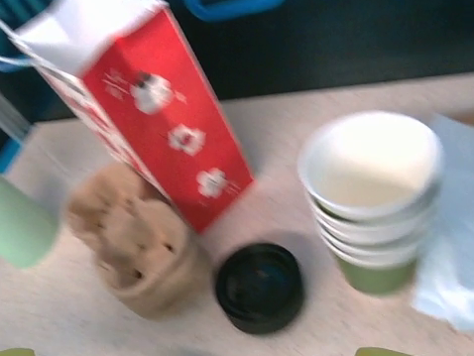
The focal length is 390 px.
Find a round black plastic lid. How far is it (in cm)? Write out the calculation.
Pixel: (260, 294)
Edges: (241, 249), (281, 328)
Span in the image = √((281 − 241)² + (328 − 249)²) = 89 px
Physical span ≈ 9.1 cm
Depth = focal length × physical span / span in the image = 390 × 9.1 / 89 = 39.9 cm
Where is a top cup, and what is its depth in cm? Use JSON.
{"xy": [370, 164], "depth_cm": 29.0}
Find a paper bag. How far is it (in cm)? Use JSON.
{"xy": [110, 48], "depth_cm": 33.9}
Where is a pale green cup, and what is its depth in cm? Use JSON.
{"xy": [0, 218], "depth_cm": 55.7}
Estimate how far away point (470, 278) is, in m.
0.30
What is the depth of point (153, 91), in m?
0.38
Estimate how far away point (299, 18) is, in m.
0.49
